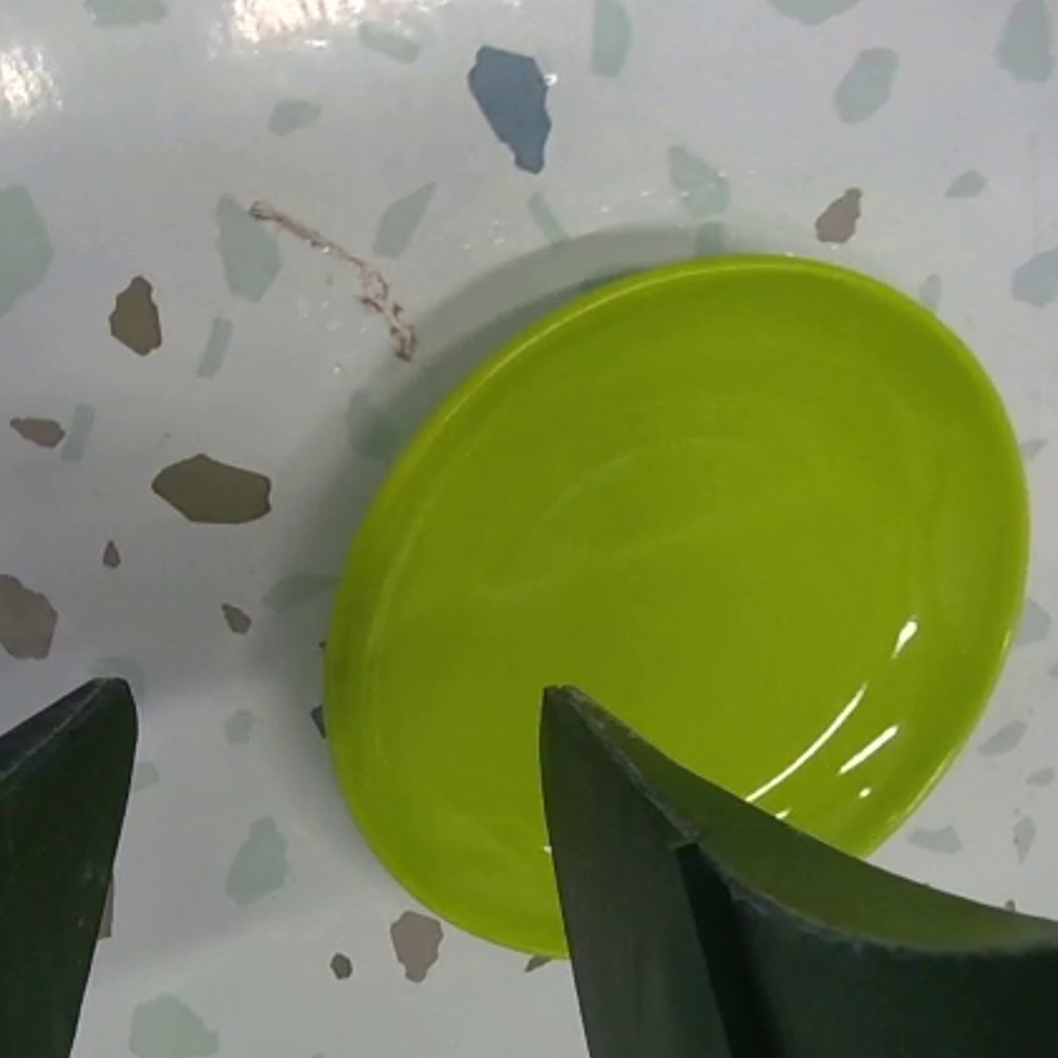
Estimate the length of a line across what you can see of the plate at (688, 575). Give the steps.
True span ≈ 15.2 cm
Opposite edges: (324, 708), (1021, 474)
Apparent span = √((1021 - 324)² + (708 - 474)²) = 735 px
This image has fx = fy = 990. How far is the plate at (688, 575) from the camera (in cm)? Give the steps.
Distance from the camera = focal length × true span / apparent span = 990 × 15.2 / 735 = 20.5 cm
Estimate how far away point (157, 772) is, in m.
0.196
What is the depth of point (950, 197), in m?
0.193
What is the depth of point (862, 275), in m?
0.177
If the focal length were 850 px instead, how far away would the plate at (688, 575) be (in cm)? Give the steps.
Distance from the camera = focal length × true span / apparent span = 850 × 15.2 / 735 = 17.6 cm
